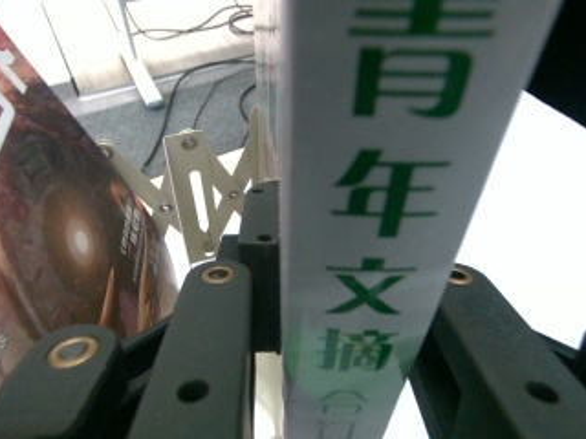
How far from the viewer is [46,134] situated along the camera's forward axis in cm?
16.8

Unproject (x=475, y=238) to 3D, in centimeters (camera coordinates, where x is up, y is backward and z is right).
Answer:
(-1.9, -38.5, 17.6)

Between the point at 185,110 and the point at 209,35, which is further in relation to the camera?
the point at 209,35

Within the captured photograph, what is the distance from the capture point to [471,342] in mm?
60

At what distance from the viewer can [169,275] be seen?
0.289 meters

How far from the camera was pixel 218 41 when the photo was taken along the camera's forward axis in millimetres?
1927

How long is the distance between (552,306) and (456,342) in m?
0.348

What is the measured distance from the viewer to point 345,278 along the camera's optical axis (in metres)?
0.053

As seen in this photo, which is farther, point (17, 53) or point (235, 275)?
point (17, 53)

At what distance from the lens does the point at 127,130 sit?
4.797 feet

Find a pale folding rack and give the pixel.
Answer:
(200, 196)

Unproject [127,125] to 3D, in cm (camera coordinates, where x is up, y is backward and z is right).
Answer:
(35.5, -148.2, -62.3)

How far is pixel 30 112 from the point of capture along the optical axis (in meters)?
0.162

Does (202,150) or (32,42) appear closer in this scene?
(202,150)

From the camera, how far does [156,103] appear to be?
1545 millimetres

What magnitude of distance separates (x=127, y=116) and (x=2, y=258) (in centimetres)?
155.4

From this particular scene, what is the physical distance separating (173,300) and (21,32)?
1.521m

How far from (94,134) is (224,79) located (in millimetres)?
589
